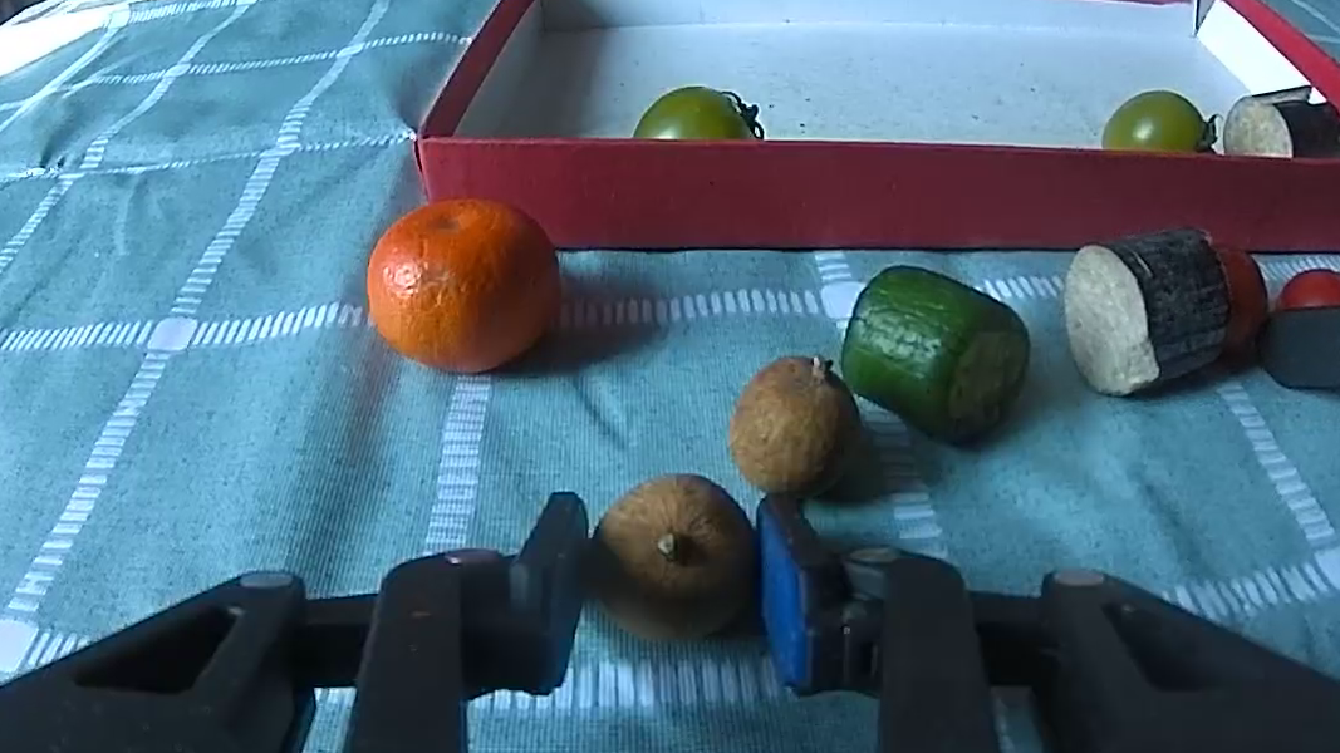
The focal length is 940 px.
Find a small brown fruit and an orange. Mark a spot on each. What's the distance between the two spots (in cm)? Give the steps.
Small brown fruit: pixel (675, 539), depth ≈ 13.8 cm
Orange: pixel (459, 279), depth ≈ 19.8 cm
Gap across the image ≈ 6.1 cm
Depth gap = 19.8 − 13.8 = 6.0 cm
Distance = √(gap across the image² + depth gap²) = √(6.1² + 6.0²) = 8.6 cm
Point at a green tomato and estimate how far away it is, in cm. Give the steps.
Pixel: (688, 114)
Edge pixels: (646, 112), (755, 112)
Span in pixels = 755 − 646 = 109 px
Real span ≈ 3.1 cm
Depth = focal length × real span / span in pixels = 940 × 3.1 / 109 = 26.7 cm
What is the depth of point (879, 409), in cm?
20.0
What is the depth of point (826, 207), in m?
0.24
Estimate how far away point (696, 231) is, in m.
0.25
